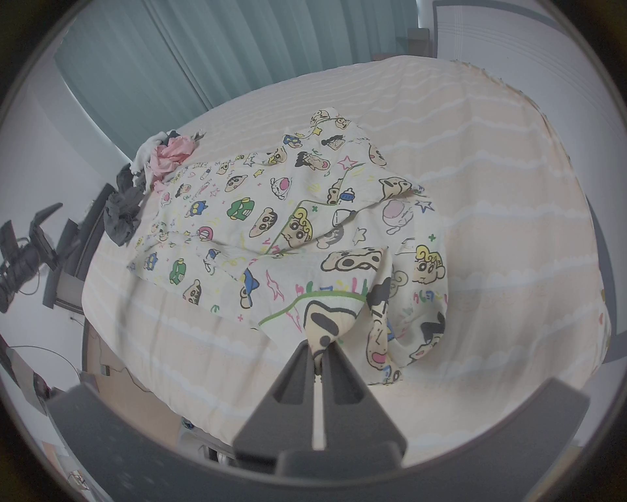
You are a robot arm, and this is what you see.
Would you say the point at [424, 132] sits under 0.5 m away from the camera?
a) Yes b) No
a) Yes
Which one's further back, the point at [180, 373] or the point at [345, 132]?
a) the point at [345, 132] b) the point at [180, 373]
a) the point at [345, 132]
what depth is the point at [252, 185] at
a) 0.033 m b) 0.067 m c) 0.137 m d) 0.280 m
d) 0.280 m
depth from camera for the point at [245, 234]
a) 0.237 m b) 0.477 m
a) 0.237 m
What's the camera's distance to the point at [263, 239]?
a) 0.219 m b) 0.309 m c) 0.110 m d) 0.155 m
a) 0.219 m
How far from the camera would you say the point at [379, 226] is?
a) 0.181 m b) 0.309 m
a) 0.181 m
